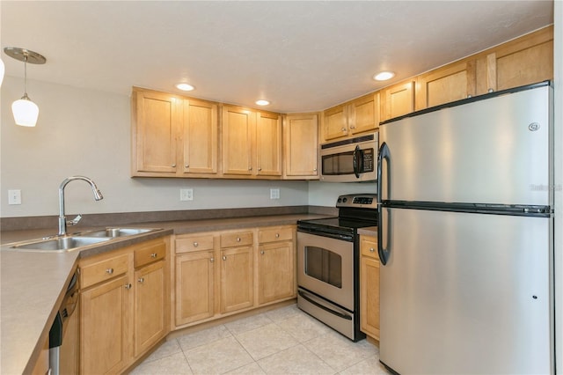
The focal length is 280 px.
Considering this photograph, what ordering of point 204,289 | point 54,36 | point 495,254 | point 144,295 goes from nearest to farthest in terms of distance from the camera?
point 495,254, point 54,36, point 144,295, point 204,289

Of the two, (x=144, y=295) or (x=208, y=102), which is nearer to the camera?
(x=144, y=295)

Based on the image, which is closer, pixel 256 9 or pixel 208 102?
pixel 256 9

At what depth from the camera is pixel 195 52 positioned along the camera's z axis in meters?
1.81

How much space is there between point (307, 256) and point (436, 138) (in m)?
1.70

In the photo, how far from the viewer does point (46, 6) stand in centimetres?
136

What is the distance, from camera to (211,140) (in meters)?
2.77

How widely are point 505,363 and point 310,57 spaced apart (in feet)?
6.53

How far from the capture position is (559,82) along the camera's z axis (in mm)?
1122

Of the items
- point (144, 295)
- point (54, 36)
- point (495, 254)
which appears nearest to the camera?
point (495, 254)

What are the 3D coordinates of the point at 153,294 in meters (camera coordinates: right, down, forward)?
(-0.97, 0.81, 2.10)

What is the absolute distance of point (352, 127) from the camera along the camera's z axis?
108 inches

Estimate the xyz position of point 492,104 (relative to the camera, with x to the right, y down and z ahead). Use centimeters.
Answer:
(101, -40, 132)

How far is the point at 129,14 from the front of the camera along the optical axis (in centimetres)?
141

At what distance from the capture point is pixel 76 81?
2277 millimetres

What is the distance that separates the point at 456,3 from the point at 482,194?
36.9 inches

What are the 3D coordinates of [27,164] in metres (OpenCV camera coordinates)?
(-2.03, -0.19, 2.21)

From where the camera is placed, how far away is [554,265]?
3.78ft

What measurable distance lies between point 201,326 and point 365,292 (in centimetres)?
147

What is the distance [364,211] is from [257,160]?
126 cm

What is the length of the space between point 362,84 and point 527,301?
184 cm

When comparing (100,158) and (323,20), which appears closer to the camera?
(323,20)

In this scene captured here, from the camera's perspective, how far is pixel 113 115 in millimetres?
2545
